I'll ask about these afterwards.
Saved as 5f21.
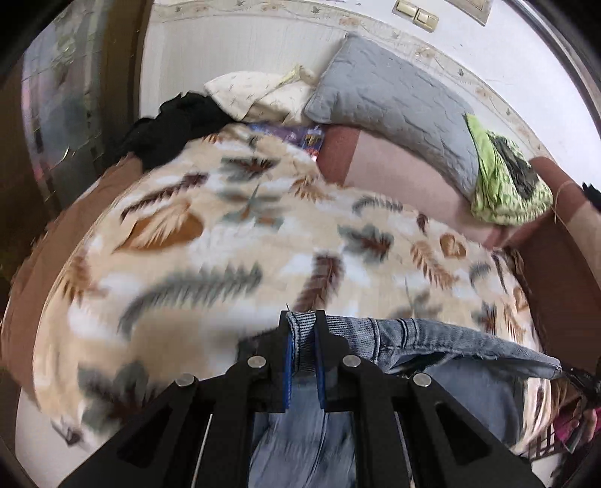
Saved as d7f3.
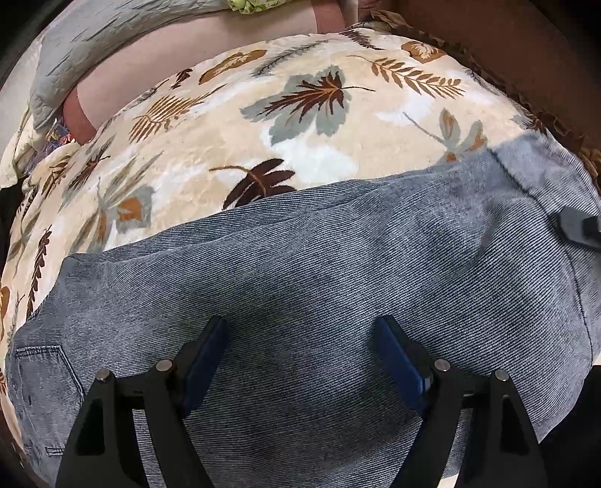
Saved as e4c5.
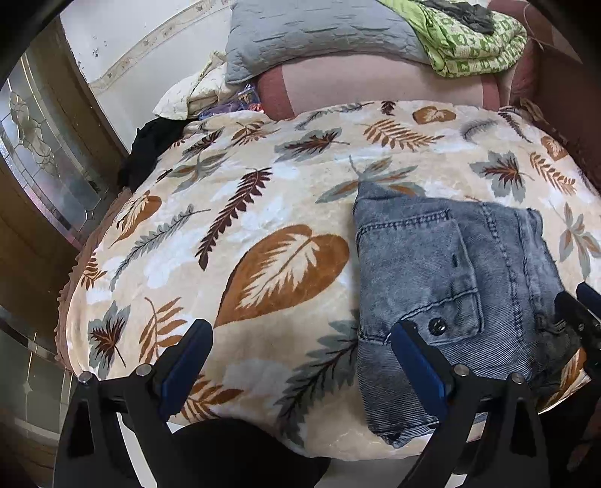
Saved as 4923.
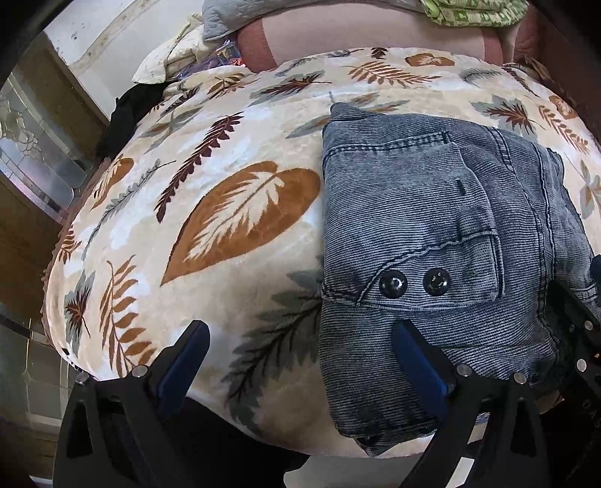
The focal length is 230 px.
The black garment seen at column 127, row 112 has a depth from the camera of 46.0 centimeters.
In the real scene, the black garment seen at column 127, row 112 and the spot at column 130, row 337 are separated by 71.8 centimeters, point to point.
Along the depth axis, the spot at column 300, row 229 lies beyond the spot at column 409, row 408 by 9.4 centimeters.
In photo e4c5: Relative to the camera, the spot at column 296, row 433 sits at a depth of 16.2 centimeters.
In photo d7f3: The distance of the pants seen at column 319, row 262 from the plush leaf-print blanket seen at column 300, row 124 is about 14.3 centimeters.
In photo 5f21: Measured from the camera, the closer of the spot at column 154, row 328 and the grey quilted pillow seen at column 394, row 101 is the spot at column 154, row 328.
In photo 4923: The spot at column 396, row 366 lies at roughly 9.1 centimeters from the camera.
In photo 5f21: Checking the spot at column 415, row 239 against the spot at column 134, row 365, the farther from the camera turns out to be the spot at column 415, row 239.
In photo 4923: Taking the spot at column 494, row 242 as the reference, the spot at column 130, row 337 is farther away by 8.9 centimeters.
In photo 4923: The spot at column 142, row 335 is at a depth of 16.6 centimeters.
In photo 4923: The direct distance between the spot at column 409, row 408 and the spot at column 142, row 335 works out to 21.1 centimeters.
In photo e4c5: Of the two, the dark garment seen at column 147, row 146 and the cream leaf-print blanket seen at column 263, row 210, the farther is the dark garment.
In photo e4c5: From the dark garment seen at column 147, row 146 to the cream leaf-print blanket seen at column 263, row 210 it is 59.0 centimeters.
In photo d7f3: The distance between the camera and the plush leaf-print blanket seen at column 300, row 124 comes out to 18.7 centimeters.
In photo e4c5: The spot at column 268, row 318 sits 21.8 centimeters from the camera.
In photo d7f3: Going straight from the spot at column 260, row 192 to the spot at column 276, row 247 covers 5.6 centimeters.
